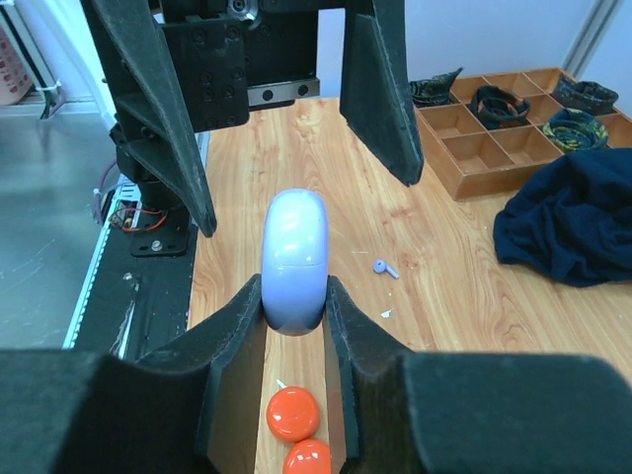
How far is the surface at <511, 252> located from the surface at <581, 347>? 12.8 centimeters
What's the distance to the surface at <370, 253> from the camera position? 50.1 centimeters
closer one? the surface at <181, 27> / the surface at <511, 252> the surface at <181, 27>
